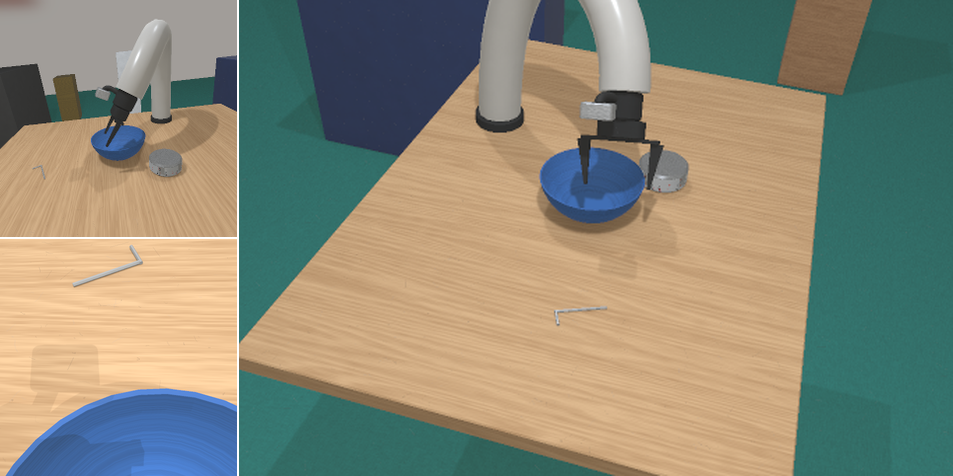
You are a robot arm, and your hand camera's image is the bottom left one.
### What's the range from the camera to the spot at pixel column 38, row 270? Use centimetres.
Approx. 26.9 centimetres

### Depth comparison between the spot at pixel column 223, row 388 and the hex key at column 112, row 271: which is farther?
The hex key at column 112, row 271

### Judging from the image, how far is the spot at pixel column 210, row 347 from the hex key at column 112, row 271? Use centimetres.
Approx. 12.2 centimetres

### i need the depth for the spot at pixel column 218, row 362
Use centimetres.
Approx. 20.2 centimetres

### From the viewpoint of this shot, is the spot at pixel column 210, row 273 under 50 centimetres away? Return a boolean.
True

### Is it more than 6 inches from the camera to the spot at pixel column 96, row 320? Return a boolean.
True

